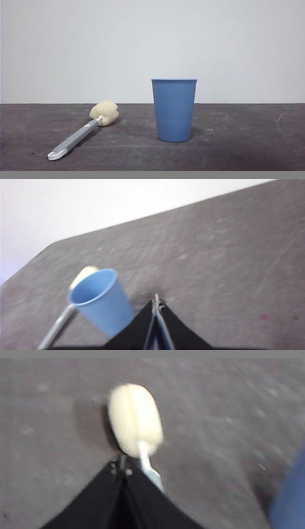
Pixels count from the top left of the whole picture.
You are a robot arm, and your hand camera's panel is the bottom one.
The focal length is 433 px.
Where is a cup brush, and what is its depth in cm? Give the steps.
Location: (136, 421)
Edge pixels: (117, 444), (163, 432)
Span in the image = √((163 - 117)² + (444 - 432)²) = 48 px
True span ≈ 4.9 cm
Distance = focal length · true span / span in the image = 433 · 4.9 / 48 = 44.2 cm
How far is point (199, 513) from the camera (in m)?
0.419
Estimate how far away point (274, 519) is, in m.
0.431
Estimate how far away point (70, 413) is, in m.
0.488
